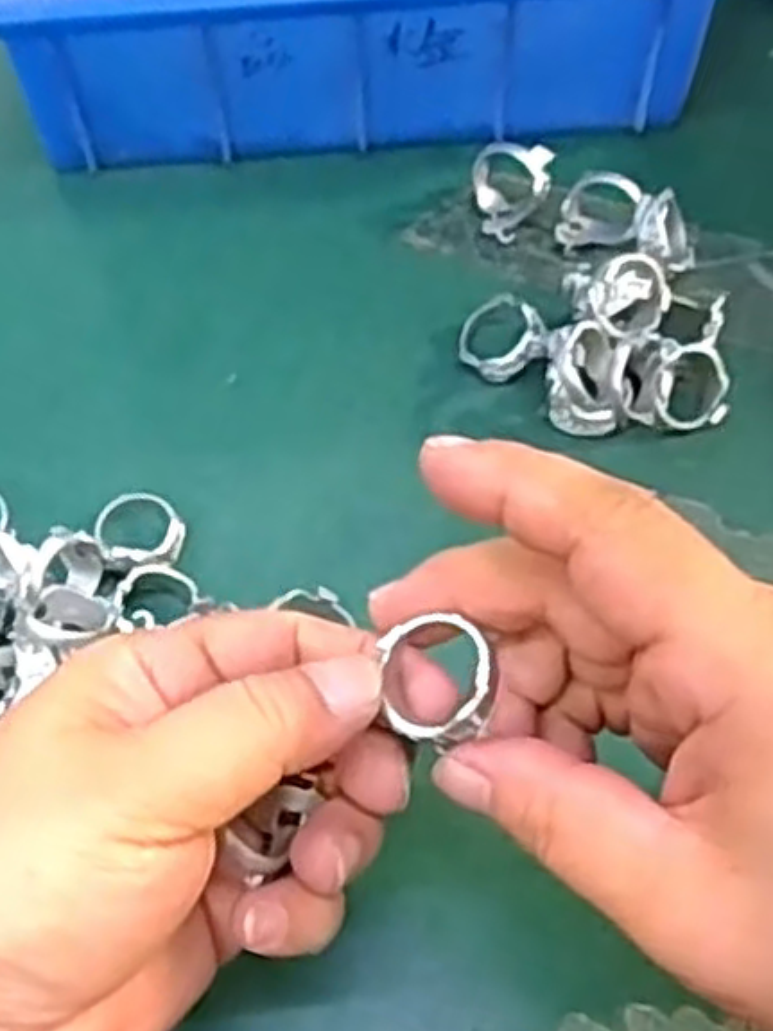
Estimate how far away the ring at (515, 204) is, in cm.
39.1
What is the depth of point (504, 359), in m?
0.361
